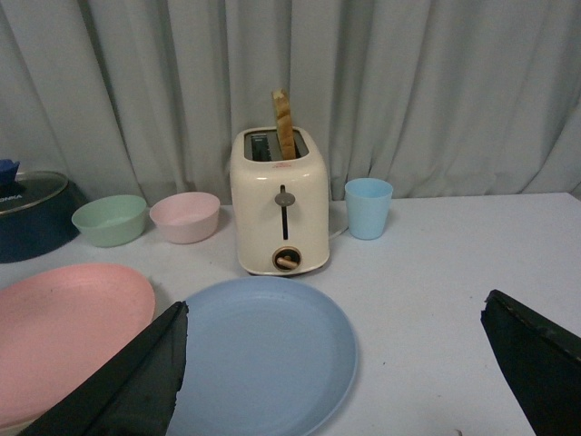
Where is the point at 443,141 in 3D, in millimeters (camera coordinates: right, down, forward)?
(272, -145, 643)

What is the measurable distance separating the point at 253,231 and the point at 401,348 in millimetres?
225

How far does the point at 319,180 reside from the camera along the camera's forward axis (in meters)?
0.45

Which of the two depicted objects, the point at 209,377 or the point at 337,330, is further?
the point at 337,330

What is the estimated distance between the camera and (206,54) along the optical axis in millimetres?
541

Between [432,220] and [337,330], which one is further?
[432,220]

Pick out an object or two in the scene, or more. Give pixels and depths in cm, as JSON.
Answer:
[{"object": "blue plate", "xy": [262, 351], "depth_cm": 40.1}]

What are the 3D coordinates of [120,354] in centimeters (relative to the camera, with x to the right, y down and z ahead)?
(-3.6, 2.8, 7.5)

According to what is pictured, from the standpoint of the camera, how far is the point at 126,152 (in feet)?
2.06

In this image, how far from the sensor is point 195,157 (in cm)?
63.1

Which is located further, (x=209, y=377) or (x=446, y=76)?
(x=446, y=76)

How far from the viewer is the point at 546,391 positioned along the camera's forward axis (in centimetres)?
7.8

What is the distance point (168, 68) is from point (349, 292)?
1.439 ft

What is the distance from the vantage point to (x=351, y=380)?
345mm

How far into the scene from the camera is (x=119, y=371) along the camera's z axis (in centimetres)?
7.1

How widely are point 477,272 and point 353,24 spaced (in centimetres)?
41.0

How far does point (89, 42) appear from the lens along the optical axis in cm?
52.9

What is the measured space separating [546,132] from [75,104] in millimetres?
801
